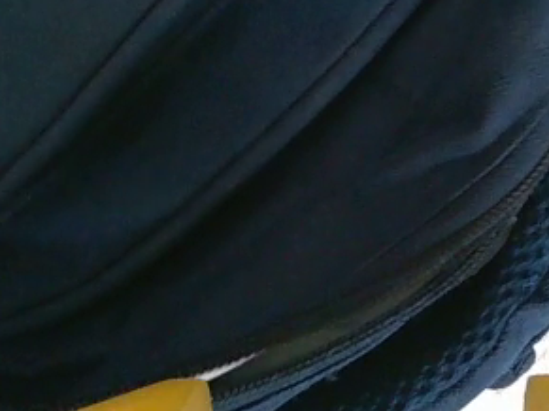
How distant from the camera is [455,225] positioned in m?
0.134

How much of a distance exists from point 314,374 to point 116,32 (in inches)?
2.86

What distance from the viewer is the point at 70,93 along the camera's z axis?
0.133 meters

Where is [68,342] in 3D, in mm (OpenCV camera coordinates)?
(-41, 27, 156)

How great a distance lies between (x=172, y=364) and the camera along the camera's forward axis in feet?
0.493

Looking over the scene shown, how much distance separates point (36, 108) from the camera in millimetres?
134

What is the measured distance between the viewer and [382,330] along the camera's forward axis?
5.37 inches

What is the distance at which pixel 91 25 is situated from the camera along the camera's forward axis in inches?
5.13

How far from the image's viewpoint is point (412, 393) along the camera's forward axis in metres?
0.144

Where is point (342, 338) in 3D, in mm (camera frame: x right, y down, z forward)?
(13, 24, 138)

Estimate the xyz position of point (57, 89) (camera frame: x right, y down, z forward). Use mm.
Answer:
(-38, -21, 133)

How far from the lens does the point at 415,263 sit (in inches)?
5.34

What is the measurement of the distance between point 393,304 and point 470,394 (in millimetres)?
26

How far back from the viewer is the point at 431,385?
0.469 ft
